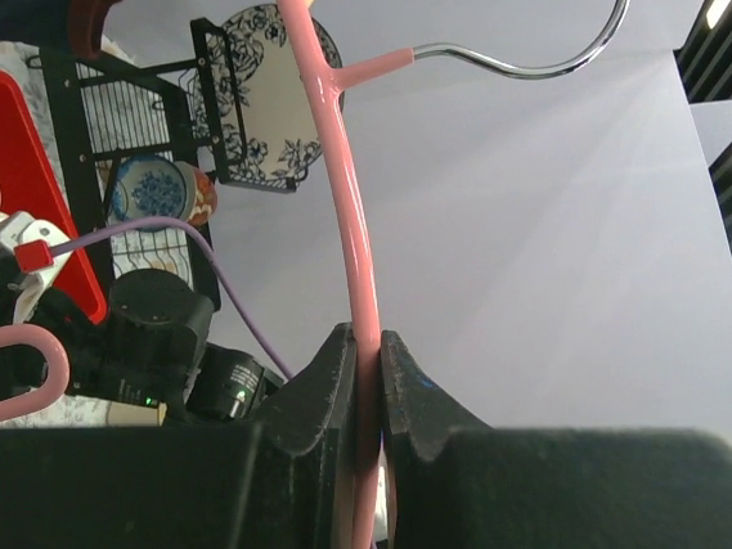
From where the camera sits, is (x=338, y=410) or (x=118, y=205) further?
(x=118, y=205)

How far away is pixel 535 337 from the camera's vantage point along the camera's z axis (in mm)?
850

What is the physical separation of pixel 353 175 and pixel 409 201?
0.854 meters

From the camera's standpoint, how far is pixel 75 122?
65.5cm

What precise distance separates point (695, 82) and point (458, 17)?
10.348 ft

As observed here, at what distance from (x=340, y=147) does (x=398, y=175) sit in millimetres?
881

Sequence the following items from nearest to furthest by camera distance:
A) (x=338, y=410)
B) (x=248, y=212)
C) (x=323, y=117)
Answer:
1. (x=338, y=410)
2. (x=323, y=117)
3. (x=248, y=212)

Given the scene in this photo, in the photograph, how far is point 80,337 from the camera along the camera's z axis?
0.388 m

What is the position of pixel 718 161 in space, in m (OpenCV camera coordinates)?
(2.172, -0.697, 3.045)

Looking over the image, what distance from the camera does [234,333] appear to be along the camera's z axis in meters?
0.990

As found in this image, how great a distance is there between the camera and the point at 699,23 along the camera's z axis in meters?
3.075

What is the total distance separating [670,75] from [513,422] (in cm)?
69.1

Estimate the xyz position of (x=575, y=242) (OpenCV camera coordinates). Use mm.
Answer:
(365, -56, 871)

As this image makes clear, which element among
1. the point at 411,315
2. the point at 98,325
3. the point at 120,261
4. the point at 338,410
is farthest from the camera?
the point at 411,315

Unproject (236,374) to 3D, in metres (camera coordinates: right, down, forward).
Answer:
(-0.110, 0.085, 0.426)

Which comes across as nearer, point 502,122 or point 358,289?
point 358,289

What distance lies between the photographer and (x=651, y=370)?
791 millimetres

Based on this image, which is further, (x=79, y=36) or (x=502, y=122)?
(x=502, y=122)

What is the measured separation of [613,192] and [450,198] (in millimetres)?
284

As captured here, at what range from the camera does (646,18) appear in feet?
2.834

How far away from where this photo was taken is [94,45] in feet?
1.400

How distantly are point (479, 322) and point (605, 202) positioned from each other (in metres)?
0.305

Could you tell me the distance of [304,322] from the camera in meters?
0.965
